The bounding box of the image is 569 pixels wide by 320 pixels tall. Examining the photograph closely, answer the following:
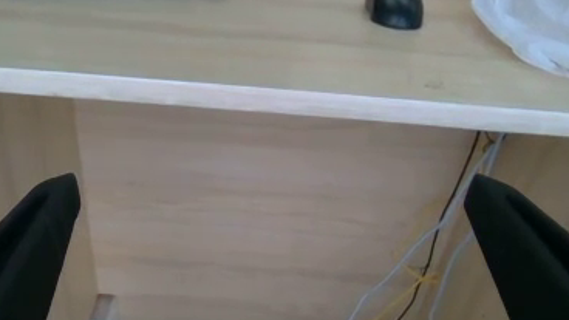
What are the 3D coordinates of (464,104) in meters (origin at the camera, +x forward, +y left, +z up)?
(0.383, -0.129, 0.038)

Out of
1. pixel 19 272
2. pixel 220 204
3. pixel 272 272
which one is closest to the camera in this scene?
pixel 19 272

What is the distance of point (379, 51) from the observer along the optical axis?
1.523 ft

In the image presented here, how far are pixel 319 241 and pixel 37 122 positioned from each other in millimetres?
604

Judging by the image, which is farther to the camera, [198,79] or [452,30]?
[452,30]

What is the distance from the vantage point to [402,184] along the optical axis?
1007 mm

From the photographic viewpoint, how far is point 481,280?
0.934 meters

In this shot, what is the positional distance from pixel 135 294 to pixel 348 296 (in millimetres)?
497

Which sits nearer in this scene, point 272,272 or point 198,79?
point 198,79

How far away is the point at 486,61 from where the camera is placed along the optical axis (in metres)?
0.474

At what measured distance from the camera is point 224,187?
39.08 inches

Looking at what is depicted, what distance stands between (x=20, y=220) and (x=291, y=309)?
1.142 m

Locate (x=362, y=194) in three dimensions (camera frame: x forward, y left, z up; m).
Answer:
(1.016, -0.154, -0.071)

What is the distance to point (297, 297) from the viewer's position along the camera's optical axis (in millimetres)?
1166

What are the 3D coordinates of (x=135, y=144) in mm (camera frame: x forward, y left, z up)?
(929, 272, 26)

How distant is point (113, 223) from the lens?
1.026 m

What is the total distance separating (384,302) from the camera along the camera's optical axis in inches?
46.38

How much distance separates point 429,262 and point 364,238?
146 millimetres

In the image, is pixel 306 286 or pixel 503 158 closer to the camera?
pixel 503 158

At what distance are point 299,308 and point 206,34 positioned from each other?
0.872 meters

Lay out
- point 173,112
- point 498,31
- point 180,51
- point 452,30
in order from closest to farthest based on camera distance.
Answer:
point 180,51 → point 498,31 → point 452,30 → point 173,112

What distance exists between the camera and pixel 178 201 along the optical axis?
1.005 m

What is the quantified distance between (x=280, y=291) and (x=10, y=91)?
89.9 centimetres
